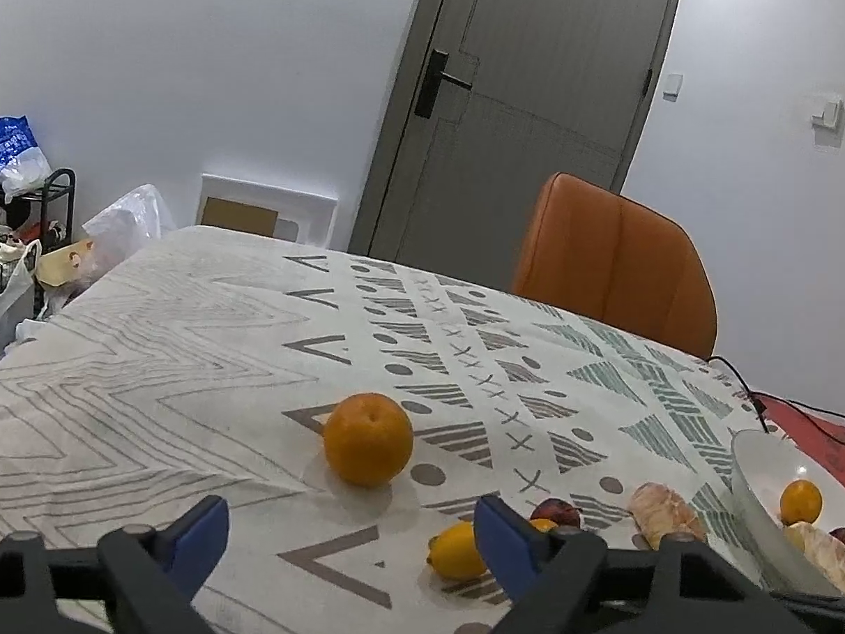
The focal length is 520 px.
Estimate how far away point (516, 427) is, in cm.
30.2
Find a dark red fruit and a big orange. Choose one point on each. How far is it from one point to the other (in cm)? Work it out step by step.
Dark red fruit: at (551, 508), depth: about 22.9 cm
Big orange: at (368, 433), depth: about 22.4 cm
Gap across the image: about 9.5 cm
Depth gap = 22.9 - 22.4 = 0.5 cm
Distance = sqrt(gap across the image^2 + depth gap^2) = sqrt(9.5^2 + 0.5^2) = 9.5 cm
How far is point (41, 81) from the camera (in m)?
1.336
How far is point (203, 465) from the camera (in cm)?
21.8
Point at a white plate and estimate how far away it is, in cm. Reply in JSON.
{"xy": [767, 462], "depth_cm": 32.6}
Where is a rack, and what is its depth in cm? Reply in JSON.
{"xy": [63, 181], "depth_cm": 149.7}
